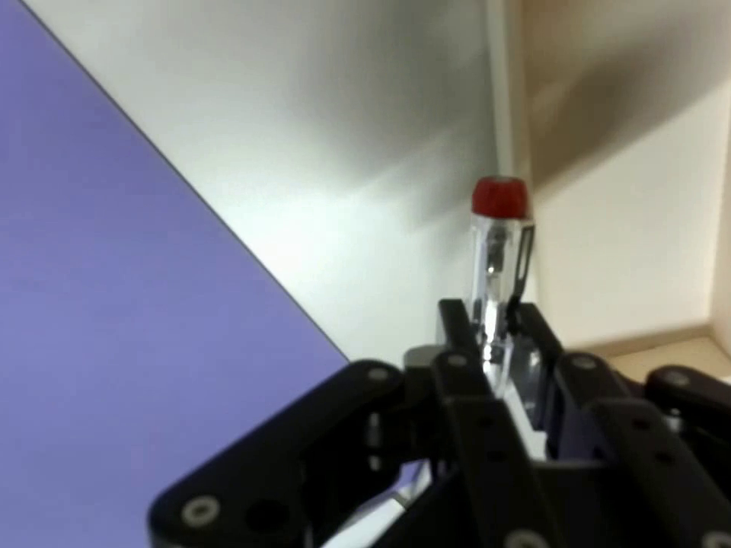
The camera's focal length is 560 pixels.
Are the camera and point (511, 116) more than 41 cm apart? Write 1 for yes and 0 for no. 0
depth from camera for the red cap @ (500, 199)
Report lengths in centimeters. Around 16 cm.
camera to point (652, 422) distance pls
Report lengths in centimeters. Around 10 cm.
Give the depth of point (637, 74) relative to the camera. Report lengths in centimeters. Around 19 cm.
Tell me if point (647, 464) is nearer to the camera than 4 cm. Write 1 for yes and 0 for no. 0
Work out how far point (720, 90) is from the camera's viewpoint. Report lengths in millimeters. Around 196 mm.
